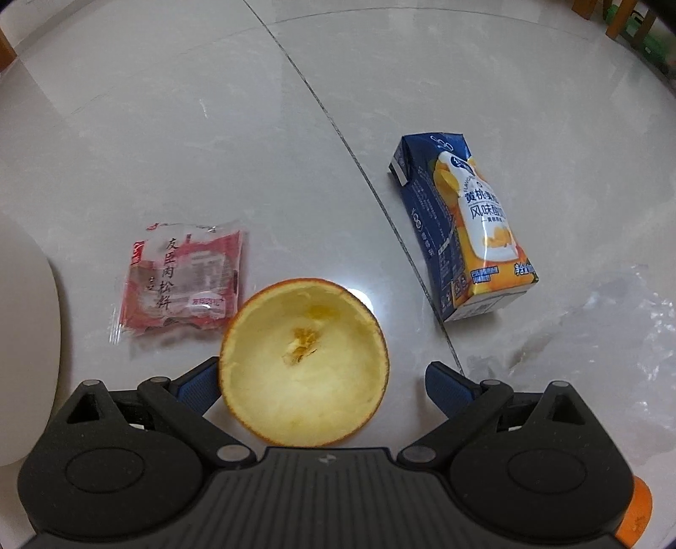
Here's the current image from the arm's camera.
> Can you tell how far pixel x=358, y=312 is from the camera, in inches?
I'd say 4.7 in.
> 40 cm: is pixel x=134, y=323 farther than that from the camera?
No.
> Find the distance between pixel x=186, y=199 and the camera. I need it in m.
Looks like 0.208 m.
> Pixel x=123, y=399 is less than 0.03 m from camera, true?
No.
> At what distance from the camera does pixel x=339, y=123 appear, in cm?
The camera is 22.7 cm from pixel x=339, y=123.
